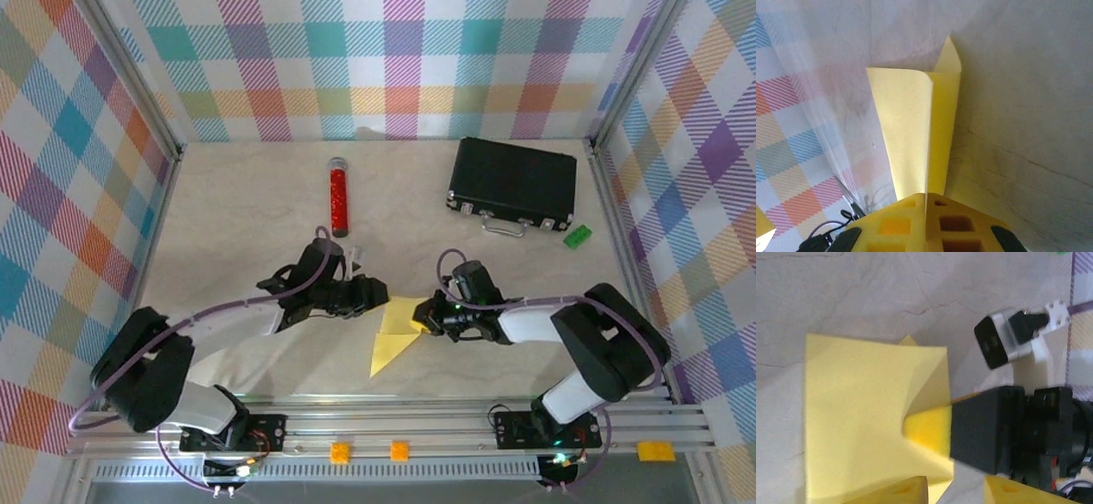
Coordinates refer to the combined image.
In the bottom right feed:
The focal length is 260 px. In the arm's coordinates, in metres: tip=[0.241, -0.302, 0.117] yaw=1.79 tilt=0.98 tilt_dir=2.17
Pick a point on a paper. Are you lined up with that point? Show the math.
Paper: pixel (856, 425)
Where the gripper would land if lowered vertically: (820, 441)
Offset right in the picture ≈ 0.022 m
Offset up in the picture ≈ 0.005 m
Picture right, in the arm's axes = (cos(yaw), sin(yaw)) = (cos(1.79), sin(1.79)) = (-0.217, 0.976)
Picture up, in the arm's axes = (-sin(yaw), cos(yaw)) = (-0.976, -0.217)
Move = offset right × picture right + offset up × picture up = 0.022 × (-0.217, 0.976) + 0.005 × (-0.976, -0.217) = (-0.010, 0.020) m
Target = tip + move = (0.241, -0.302) + (-0.010, 0.020) = (0.231, -0.282) m
Length of the move = √((-0.010)² + 0.020²) = 0.022 m
Lined up (within 0.02 m)? 0.022 ≥ 0.02, so no
